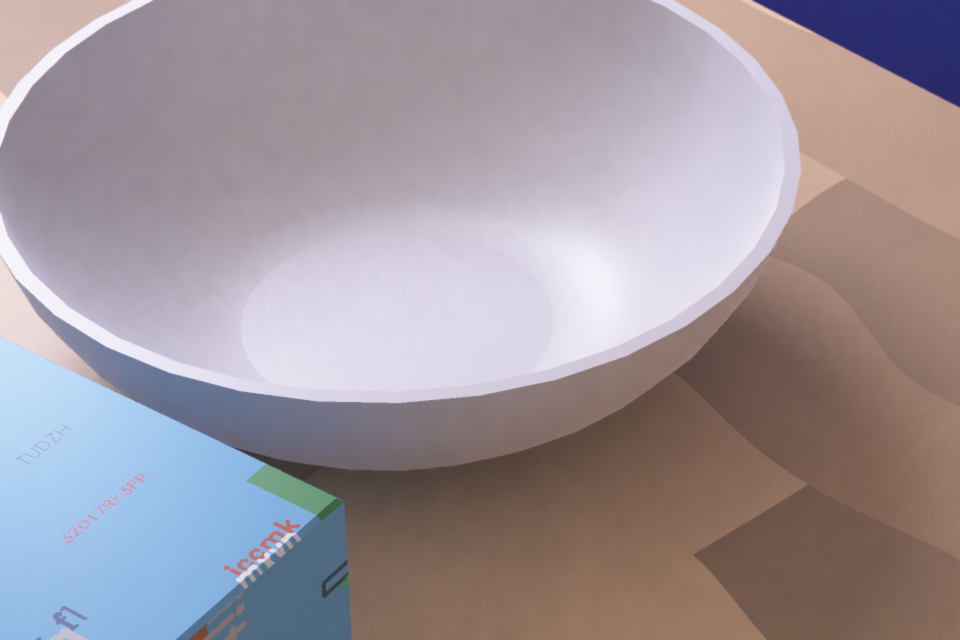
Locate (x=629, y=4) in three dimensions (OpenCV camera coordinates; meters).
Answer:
(0.031, -0.064, 0.537)

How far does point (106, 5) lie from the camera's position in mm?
622

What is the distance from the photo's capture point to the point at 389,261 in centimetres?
53.3

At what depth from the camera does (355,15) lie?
0.553 meters

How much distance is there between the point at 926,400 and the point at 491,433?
0.101 m

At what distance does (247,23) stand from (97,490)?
0.195m

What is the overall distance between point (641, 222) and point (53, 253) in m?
0.117

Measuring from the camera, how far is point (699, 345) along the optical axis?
46.4 centimetres

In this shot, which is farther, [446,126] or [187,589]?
[446,126]

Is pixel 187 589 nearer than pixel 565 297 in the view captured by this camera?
Yes

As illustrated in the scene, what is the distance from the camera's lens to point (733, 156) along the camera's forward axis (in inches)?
20.18

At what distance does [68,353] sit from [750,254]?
5.51 inches

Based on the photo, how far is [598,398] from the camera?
44.8 centimetres

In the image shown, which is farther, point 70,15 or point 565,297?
point 70,15

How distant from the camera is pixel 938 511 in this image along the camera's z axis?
477 millimetres

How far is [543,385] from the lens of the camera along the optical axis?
436 mm

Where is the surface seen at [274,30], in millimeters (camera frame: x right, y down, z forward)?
(-43, -61, 550)
